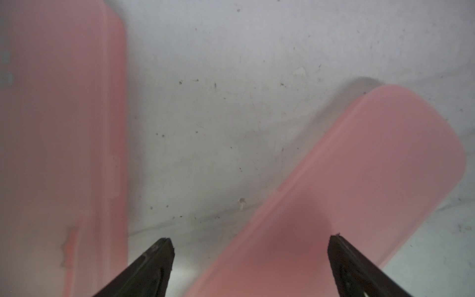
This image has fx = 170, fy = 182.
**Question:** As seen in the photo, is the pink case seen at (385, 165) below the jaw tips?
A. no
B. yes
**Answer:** A

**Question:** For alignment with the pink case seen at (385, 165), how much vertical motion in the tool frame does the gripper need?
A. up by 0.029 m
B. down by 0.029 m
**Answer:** A

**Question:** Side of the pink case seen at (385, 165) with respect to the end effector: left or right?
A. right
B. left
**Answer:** A

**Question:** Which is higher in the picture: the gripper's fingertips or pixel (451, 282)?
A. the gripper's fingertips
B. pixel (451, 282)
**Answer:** A

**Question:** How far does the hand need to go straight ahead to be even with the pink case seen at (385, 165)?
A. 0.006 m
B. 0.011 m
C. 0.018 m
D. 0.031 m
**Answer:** D

